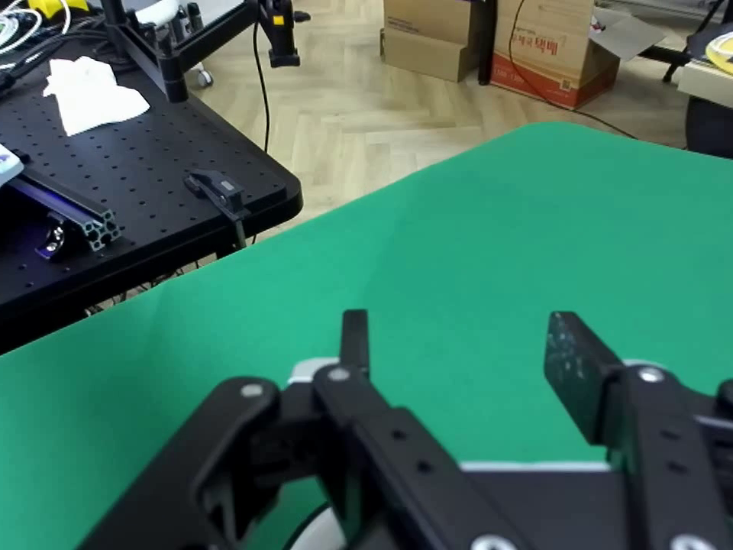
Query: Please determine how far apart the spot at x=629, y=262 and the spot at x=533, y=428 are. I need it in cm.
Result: 18.8
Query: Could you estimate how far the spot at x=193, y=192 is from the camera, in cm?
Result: 56.2
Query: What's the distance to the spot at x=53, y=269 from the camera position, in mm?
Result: 484
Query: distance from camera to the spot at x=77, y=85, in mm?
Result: 721
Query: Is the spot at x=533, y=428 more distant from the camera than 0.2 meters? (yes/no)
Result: Yes
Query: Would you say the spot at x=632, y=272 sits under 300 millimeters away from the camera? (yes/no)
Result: No
